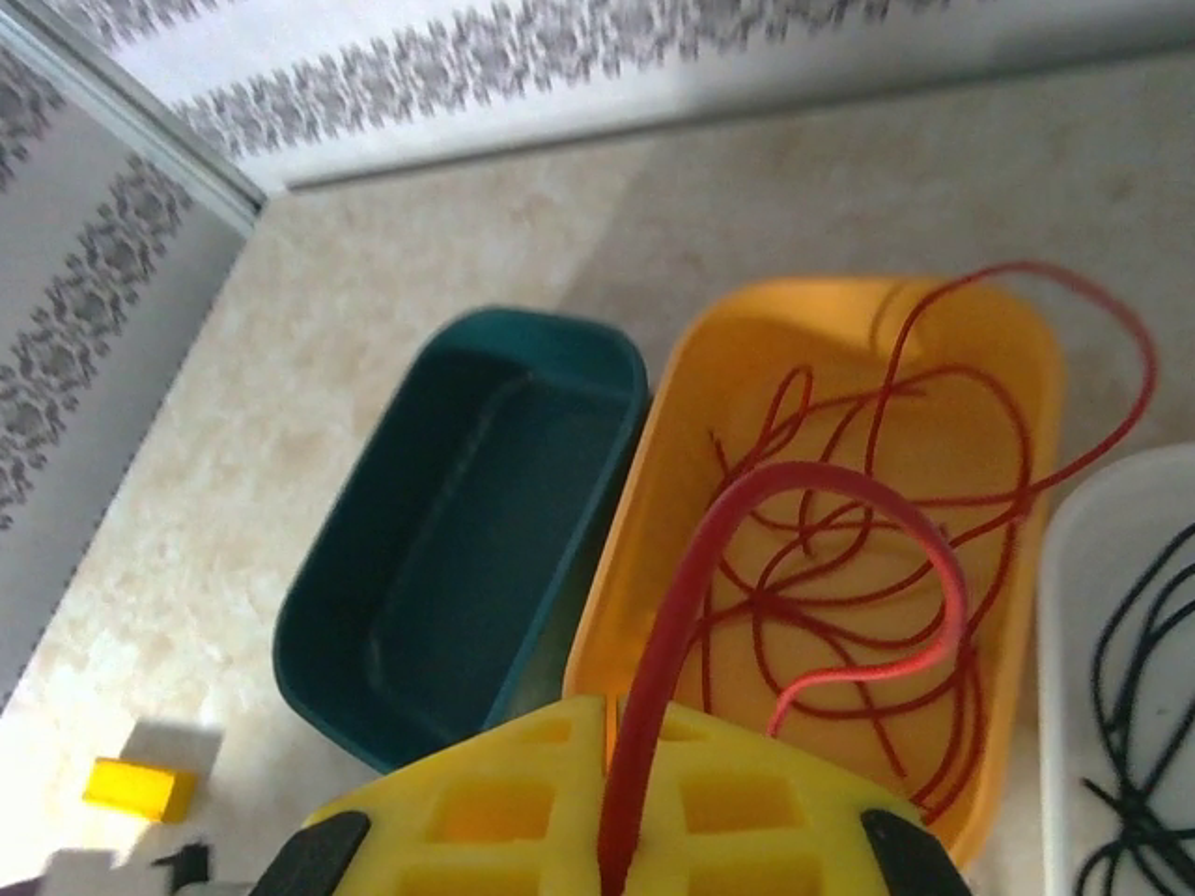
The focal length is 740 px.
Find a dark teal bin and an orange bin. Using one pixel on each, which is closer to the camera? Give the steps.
Dark teal bin: pixel (430, 616), depth ≈ 43.6 cm
Orange bin: pixel (947, 443), depth ≈ 33.7 cm
Comparison: 33.7 < 43.6
Closer to the camera: orange bin
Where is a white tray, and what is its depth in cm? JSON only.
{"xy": [1106, 532], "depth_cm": 25.9}
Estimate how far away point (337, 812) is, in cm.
6.4
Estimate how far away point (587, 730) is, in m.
0.079
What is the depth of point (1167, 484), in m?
0.250
